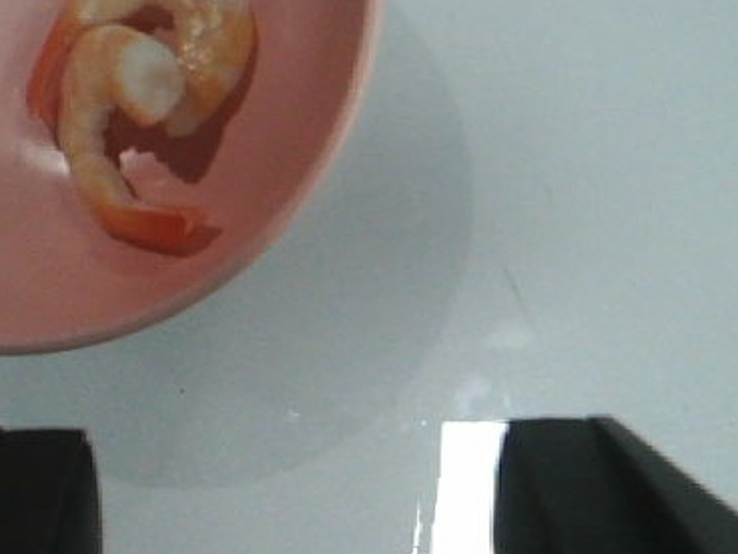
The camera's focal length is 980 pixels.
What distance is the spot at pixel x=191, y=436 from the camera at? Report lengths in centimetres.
23.9
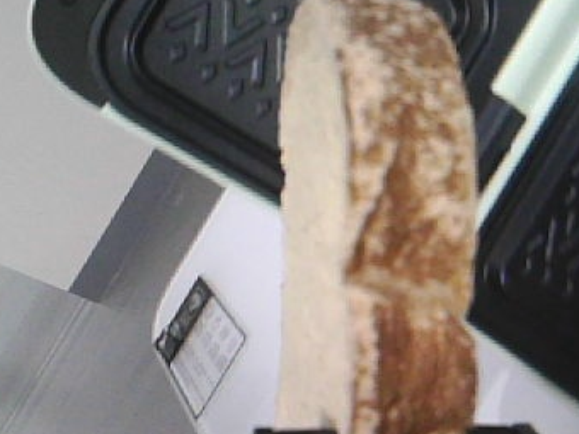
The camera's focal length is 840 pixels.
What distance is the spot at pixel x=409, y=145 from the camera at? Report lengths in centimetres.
10.0
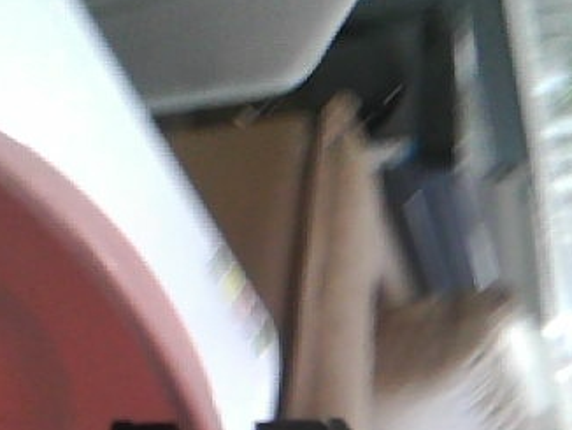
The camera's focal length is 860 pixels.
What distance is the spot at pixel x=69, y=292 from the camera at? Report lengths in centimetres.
14.7
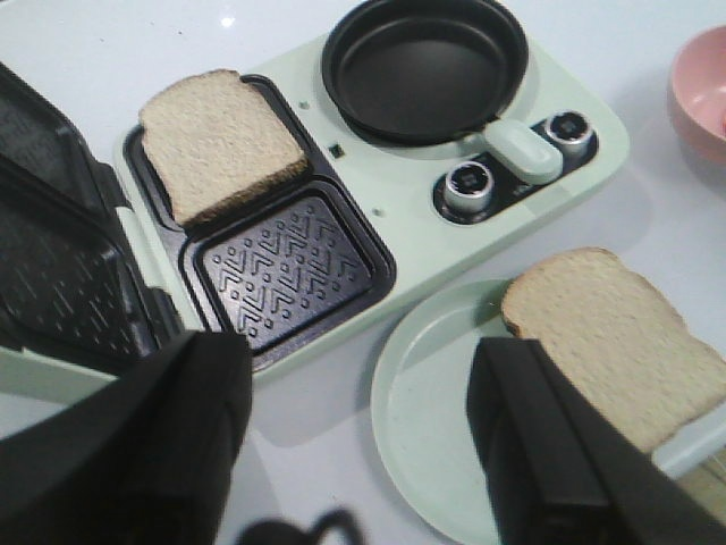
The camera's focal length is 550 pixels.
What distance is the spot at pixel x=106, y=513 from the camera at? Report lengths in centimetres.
7.2
